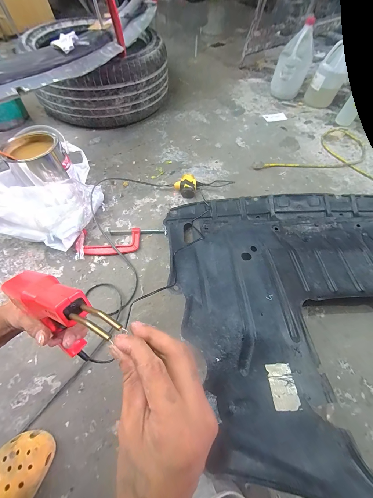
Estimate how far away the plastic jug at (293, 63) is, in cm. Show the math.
Opposite edges: (313, 15), (279, 99)
Actual size: about 50.0 cm
Size in the image = sqrt((313 - 279)^2 + (99 - 15)^2) = 91 px
Focal length: about 210 px
Distance = focal length * actual size / size in the image = 210 * 50.0 / 91 = 115.4 cm
